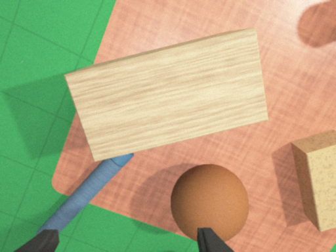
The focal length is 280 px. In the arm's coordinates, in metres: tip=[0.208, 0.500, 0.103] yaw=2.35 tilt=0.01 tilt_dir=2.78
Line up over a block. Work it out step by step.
Block: at (170, 94)
Where the gripper would land: (141, 151)
Gap right in the image ≈ 0.022 m
Gap up in the image ≈ 0.065 m
Image right, in the arm's axes = (cos(yaw), sin(yaw)) = (cos(2.35), sin(2.35)) = (-0.703, 0.711)
Image up, in the arm's axes = (-sin(yaw), cos(yaw)) = (-0.711, -0.703)
Move = gap right × image right + gap up × image up = 0.022 × (-0.703, 0.711) + 0.065 × (-0.711, -0.703) = (-0.062, -0.030) m
New position = tip + move = (0.208, 0.500) + (-0.062, -0.030) = (0.146, 0.470) m
Length of the move = √((-0.062)² + (-0.030)²) = 0.069 m
Lined up already (within 0.02 m)? 0.069 ≥ 0.02, so no
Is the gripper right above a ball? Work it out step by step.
Ball: at (209, 201)
Where the gripper would land: (141, 151)
Gap right in the image ≈ 0.052 m
Gap up in the image ≈ -0.015 m
Image right, in the arm's axes = (cos(yaw), sin(yaw)) = (cos(2.35), sin(2.35)) = (-0.703, 0.711)
Image up, in the arm's axes = (-sin(yaw), cos(yaw)) = (-0.711, -0.703)
Move = gap right × image right + gap up × image up = 0.052 × (-0.703, 0.711) + (-0.015) × (-0.711, -0.703) = (-0.026, 0.048) m
New position = tip + move = (0.208, 0.500) + (-0.026, 0.048) = (0.182, 0.548) m
Length of the move = √((-0.026)² + 0.048²) = 0.055 m
Lined up (within 0.02 m)? 0.055 ≥ 0.02, so no
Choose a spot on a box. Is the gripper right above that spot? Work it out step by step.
Box: at (317, 177)
Where the gripper would land: (141, 151)
Gap right in the image ≈ 0.149 m
Gap up in the image ≈ -0.012 m
Image right, in the arm's axes = (cos(yaw), sin(yaw)) = (cos(2.35), sin(2.35)) = (-0.703, 0.711)
Image up, in the arm's axes = (-sin(yaw), cos(yaw)) = (-0.711, -0.703)
Move = gap right × image right + gap up × image up = 0.149 × (-0.703, 0.711) + (-0.012) × (-0.711, -0.703) = (-0.096, 0.114) m
New position = tip + move = (0.208, 0.500) + (-0.096, 0.114) = (0.112, 0.614) m
Length of the move = √((-0.096)² + 0.114²) = 0.149 m
Lined up (within 0.02 m)? 0.149 ≥ 0.02, so no
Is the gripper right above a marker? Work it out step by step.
Marker: at (85, 192)
Where the gripper would land: (141, 151)
Gap right in the image ≈ -0.047 m
Gap up in the image ≈ -0.032 m
Image right, in the arm's axes = (cos(yaw), sin(yaw)) = (cos(2.35), sin(2.35)) = (-0.703, 0.711)
Image up, in the arm's axes = (-sin(yaw), cos(yaw)) = (-0.711, -0.703)
Move = gap right × image right + gap up × image up = -0.047 × (-0.703, 0.711) + (-0.032) × (-0.711, -0.703) = (0.056, -0.011) m
New position = tip + move = (0.208, 0.500) + (0.056, -0.011) = (0.264, 0.489) m
Length of the move = √(0.056² + (-0.011)²) = 0.057 m
Lined up (within 0.02 m)? 0.057 ≥ 0.02, so no
